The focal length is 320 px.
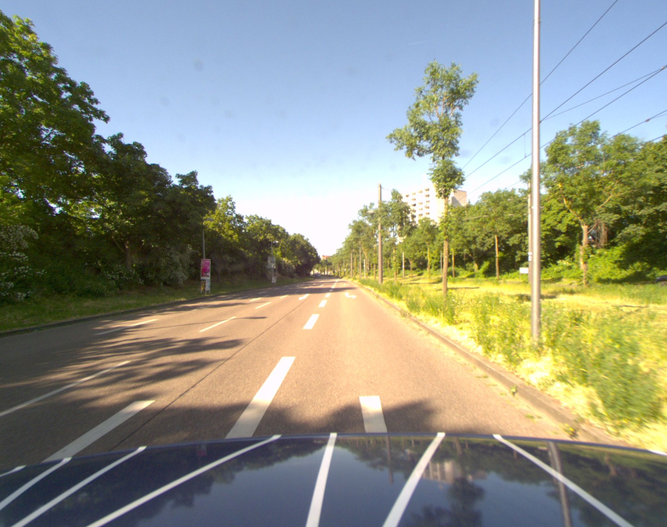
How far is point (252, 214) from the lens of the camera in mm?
44055

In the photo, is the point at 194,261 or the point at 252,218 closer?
the point at 194,261

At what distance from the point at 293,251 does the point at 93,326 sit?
61916 mm

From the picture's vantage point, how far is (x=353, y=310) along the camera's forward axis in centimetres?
1356

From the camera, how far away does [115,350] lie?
7642mm

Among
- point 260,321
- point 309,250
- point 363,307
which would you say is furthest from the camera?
point 309,250

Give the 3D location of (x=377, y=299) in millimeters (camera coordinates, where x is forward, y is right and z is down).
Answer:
(17542, 2439, 2016)

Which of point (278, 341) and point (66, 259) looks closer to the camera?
point (278, 341)

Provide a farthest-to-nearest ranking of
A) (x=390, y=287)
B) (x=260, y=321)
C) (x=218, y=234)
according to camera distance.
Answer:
(x=218, y=234) → (x=390, y=287) → (x=260, y=321)

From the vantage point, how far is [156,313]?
15.1 meters

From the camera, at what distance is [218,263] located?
36.9 m

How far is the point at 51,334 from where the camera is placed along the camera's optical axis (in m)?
10.3

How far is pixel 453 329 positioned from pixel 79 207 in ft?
102

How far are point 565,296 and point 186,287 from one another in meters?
27.9

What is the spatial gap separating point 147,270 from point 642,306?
31560 mm

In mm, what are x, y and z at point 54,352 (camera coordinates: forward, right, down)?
(7620, -6747, 2151)

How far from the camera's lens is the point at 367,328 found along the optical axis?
29.7 feet

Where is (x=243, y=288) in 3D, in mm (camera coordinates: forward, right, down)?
(33460, -9540, 2681)

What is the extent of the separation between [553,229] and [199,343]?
133 feet

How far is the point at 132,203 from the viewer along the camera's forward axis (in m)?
18.2

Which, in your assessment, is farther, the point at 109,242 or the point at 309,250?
the point at 309,250

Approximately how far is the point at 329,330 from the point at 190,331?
4491mm

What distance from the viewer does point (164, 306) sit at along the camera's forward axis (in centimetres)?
1781
